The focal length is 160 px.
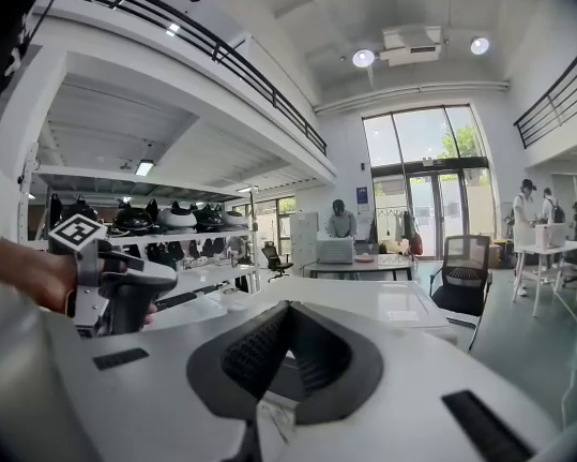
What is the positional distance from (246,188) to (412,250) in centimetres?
480.4

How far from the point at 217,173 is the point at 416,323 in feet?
14.361

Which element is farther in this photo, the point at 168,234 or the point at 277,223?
the point at 277,223

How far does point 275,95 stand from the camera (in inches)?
96.03

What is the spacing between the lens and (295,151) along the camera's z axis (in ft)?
8.695

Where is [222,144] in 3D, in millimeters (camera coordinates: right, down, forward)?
(-1180, -1528, 2539)

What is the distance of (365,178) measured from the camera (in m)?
4.211

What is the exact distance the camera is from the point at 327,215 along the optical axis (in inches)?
188.63

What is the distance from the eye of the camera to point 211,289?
2.396 metres

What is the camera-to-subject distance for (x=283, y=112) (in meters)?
2.770

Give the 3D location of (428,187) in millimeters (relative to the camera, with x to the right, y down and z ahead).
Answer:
(3843, -1174, 3518)

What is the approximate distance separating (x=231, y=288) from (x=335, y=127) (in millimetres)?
5331

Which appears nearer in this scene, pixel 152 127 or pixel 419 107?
pixel 152 127

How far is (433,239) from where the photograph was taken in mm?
3540

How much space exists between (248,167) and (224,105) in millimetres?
2385

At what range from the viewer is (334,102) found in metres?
4.020

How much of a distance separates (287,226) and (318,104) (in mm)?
4306

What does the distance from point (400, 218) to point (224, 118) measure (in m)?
4.416

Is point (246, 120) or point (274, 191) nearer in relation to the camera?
point (246, 120)

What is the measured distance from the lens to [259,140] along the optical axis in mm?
2082

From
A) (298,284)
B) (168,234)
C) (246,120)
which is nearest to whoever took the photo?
(298,284)

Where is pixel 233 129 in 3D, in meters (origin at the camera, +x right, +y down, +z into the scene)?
(-0.676, -1.247, 1.735)

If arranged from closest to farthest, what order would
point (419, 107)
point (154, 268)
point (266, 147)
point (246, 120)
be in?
1. point (154, 268)
2. point (246, 120)
3. point (266, 147)
4. point (419, 107)
